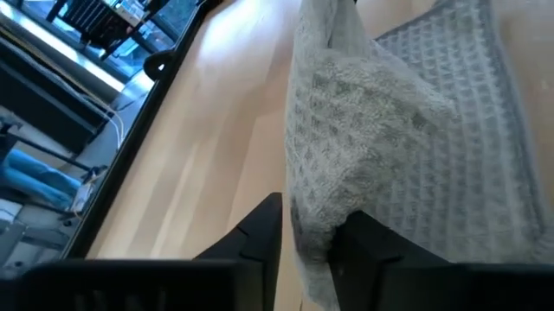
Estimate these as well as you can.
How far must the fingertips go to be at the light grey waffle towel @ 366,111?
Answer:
4.4 centimeters.
